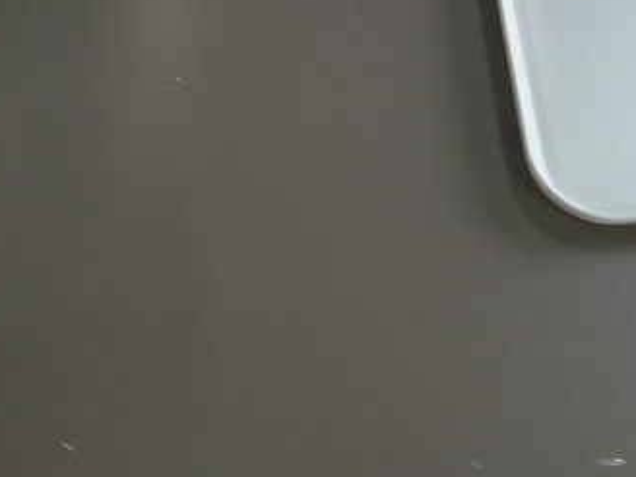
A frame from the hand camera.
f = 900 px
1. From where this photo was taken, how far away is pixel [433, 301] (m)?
0.385 metres.
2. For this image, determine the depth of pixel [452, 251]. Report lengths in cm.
39.3 centimetres.
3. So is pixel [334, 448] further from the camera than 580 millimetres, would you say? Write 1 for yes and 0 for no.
0
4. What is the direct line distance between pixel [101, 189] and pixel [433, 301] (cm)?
16.1 centimetres.
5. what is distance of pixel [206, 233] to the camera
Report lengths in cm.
40.7 centimetres.
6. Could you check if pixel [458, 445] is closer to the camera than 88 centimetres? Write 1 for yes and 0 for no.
1
